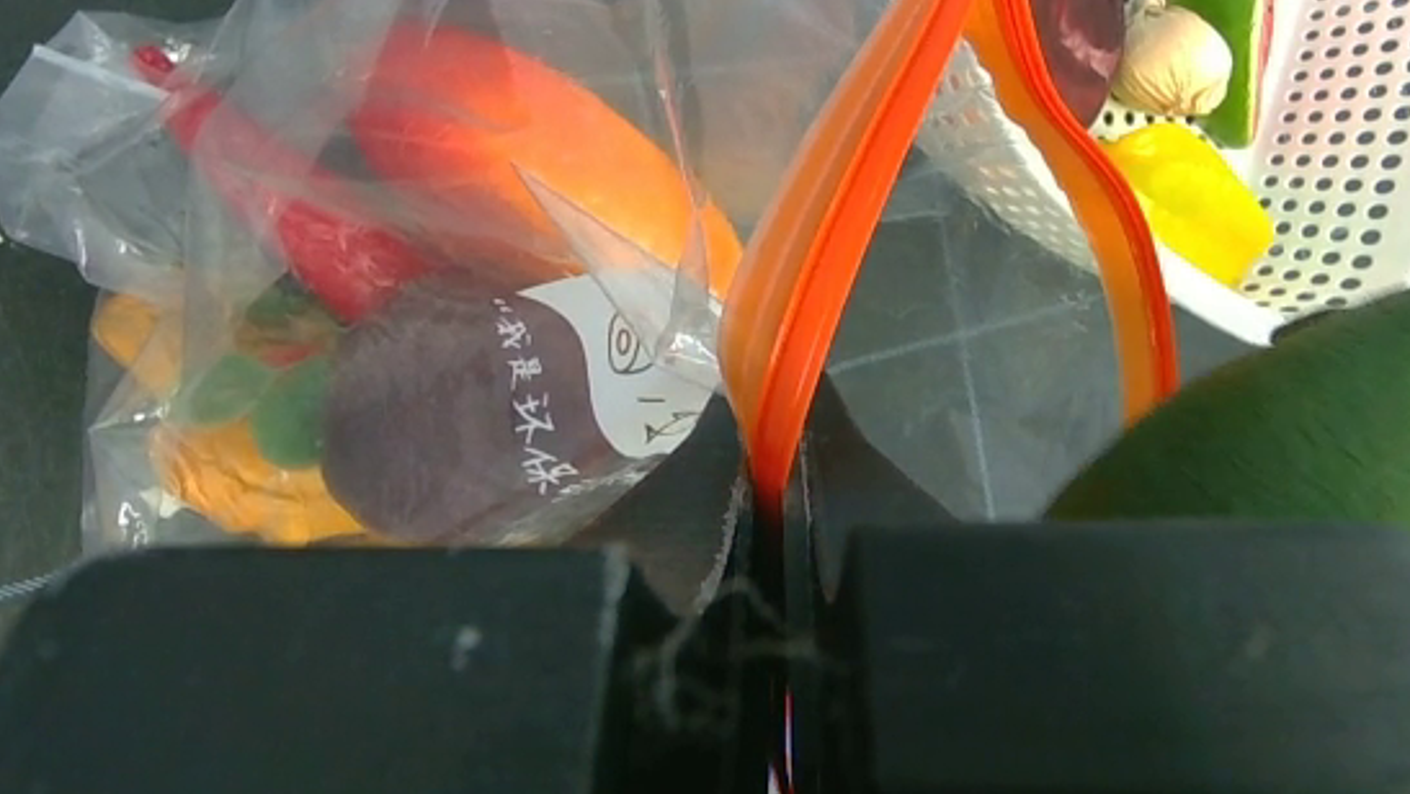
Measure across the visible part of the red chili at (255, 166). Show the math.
Real size: about 9.3 cm
Edge pixels: (136, 51), (388, 294)
Size in pixels = sqrt((388 - 136)^2 + (294 - 51)^2) = 350 px
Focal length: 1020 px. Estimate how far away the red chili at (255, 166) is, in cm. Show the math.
Distance = focal length * real size / size in pixels = 1020 * 9.3 / 350 = 27.1 cm
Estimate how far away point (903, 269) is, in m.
0.370
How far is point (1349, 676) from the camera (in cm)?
3.1
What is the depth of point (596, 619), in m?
0.034
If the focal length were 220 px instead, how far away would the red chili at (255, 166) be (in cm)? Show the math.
Distance = focal length * real size / size in pixels = 220 * 9.3 / 350 = 5.8 cm
